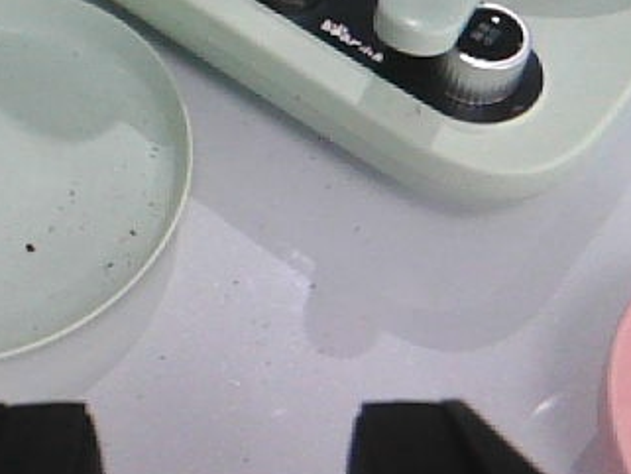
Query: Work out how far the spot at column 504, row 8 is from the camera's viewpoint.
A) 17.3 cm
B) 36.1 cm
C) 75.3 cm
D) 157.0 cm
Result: B) 36.1 cm
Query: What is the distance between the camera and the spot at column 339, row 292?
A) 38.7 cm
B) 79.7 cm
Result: A) 38.7 cm
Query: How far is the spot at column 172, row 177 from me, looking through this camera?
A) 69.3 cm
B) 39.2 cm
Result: B) 39.2 cm
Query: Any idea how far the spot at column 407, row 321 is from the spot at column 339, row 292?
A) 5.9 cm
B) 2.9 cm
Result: B) 2.9 cm
